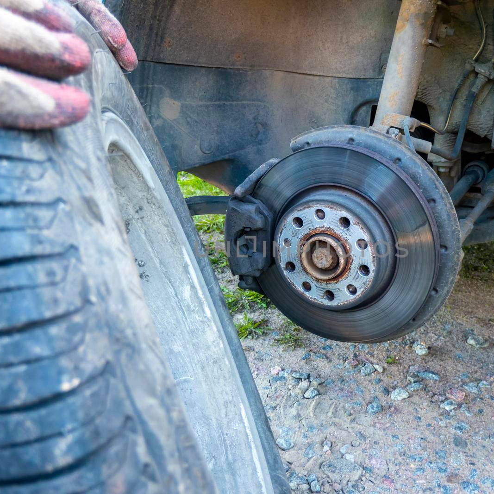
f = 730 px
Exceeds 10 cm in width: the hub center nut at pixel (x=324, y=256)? No
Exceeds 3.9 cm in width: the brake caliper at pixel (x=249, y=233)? Yes
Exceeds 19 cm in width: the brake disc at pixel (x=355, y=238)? Yes
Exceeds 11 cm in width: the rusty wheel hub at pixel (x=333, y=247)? Yes
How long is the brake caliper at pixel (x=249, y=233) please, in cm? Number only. 17
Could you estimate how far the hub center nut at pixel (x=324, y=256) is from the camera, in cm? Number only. 97
